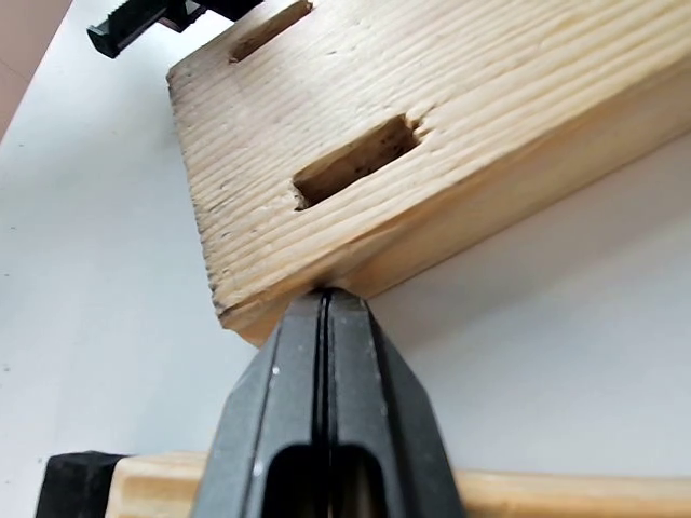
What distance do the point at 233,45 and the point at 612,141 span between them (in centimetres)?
14.9

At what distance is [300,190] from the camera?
0.103m

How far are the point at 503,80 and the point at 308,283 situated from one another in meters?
0.076

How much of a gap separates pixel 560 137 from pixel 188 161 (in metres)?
0.118

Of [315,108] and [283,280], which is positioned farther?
[315,108]

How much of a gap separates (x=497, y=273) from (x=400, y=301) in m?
0.030

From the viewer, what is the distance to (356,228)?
0.085 m

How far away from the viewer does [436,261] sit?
10.3 centimetres

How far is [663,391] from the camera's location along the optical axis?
0.252 ft

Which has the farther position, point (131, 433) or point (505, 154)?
point (131, 433)

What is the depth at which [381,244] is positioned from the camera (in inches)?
3.40

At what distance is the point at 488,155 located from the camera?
0.080 metres

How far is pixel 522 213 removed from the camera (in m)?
0.099

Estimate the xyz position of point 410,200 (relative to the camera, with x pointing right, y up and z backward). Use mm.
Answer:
(18, 20, -83)

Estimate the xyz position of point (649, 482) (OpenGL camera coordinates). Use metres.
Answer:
(0.063, -0.042, -0.065)

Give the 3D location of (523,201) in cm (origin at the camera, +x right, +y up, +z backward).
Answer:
(5.3, 2.2, -9.4)

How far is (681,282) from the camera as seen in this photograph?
0.084 meters

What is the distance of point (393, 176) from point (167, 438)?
0.108m

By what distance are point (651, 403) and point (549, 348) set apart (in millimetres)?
24

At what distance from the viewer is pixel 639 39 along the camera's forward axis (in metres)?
0.081
